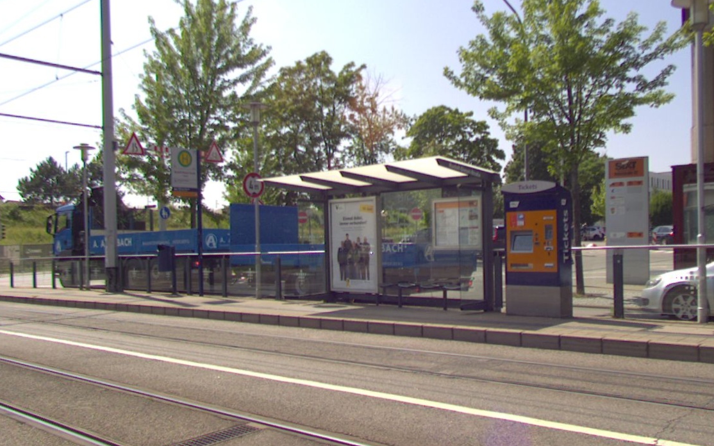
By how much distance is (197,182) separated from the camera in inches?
632

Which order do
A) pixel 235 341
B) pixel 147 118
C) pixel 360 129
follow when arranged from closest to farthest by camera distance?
pixel 235 341 < pixel 147 118 < pixel 360 129

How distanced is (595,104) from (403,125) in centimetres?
3800

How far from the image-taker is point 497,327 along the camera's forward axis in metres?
8.02

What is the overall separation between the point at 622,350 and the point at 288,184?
7.38 m

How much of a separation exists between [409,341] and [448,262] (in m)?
6.38

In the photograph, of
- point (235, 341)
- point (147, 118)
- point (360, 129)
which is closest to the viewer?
point (235, 341)

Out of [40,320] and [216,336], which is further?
[40,320]

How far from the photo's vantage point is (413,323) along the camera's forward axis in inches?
351

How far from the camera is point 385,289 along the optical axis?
40.5 ft

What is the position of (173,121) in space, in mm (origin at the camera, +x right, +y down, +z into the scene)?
(-7173, -3841, 25251)

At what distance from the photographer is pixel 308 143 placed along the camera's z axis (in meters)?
47.3

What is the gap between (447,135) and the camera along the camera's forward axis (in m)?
55.0

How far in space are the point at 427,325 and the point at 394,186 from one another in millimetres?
3924

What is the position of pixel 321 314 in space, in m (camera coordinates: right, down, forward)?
(-0.55, 1.40, 10.03)

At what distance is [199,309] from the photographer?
40.3 feet

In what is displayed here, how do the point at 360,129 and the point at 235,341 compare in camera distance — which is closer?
the point at 235,341

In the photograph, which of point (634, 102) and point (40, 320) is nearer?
point (40, 320)

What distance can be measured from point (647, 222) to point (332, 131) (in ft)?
106

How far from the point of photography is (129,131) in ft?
77.0

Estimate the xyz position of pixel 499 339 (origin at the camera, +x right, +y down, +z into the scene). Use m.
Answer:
(1.78, 1.41, 7.88)

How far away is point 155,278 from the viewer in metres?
19.9

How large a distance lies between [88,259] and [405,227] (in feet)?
42.1
